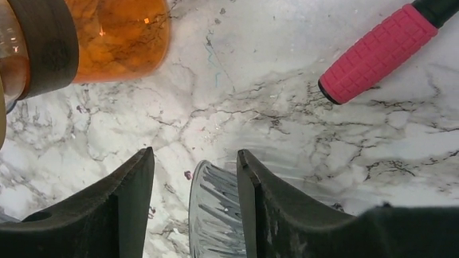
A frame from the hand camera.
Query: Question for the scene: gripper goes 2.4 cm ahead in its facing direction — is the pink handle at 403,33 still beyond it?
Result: yes
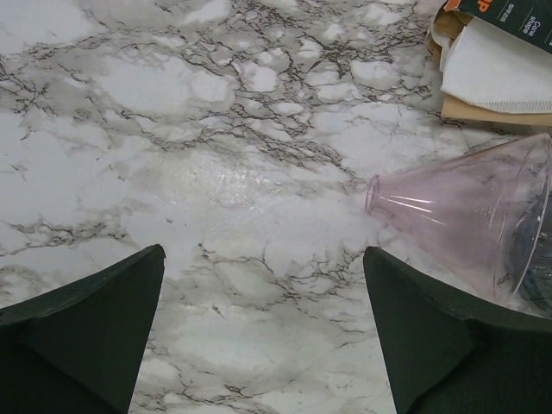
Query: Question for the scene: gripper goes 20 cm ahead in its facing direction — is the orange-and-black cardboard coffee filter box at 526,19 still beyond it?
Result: no
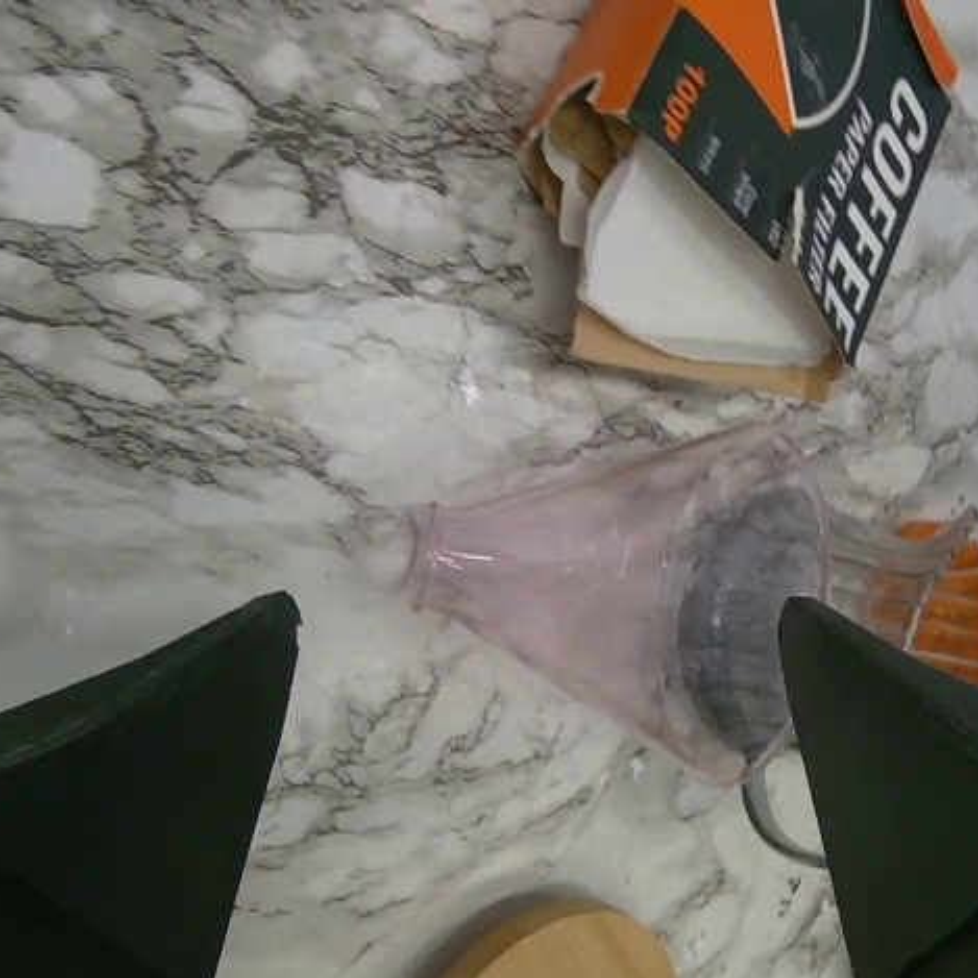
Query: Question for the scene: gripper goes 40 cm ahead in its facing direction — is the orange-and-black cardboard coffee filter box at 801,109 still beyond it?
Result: no
